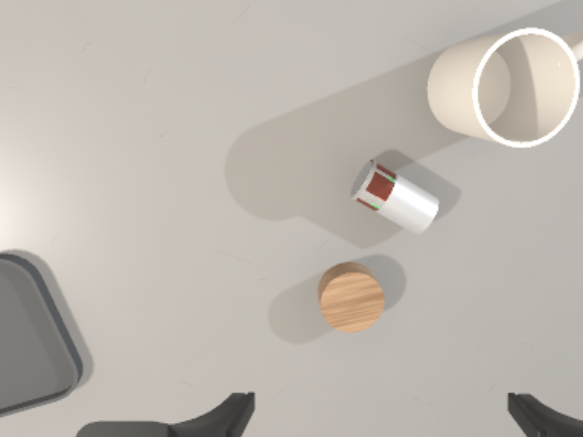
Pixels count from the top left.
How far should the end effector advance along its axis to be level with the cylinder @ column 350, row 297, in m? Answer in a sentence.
Ignoring sideways offset, the cylinder @ column 350, row 297 is ahead of the fingertips along the gripper's pointing direction by 0.286 m.
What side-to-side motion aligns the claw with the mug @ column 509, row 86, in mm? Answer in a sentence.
For the fingers to line up with the mug @ column 509, row 86, the hand should shift 112 mm to the right.
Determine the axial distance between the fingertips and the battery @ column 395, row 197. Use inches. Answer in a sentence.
The forward offset of the battery @ column 395, row 197 from the gripper's fingertips along the gripper's pointing direction is 10.5 in.
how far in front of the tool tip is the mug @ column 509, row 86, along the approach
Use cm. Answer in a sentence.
Moving straight along its axis, the tool tip reaches the level of the mug @ column 509, row 86 after 29.3 cm.
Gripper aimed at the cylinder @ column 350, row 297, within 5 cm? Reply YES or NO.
YES.
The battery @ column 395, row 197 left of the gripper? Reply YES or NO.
NO.
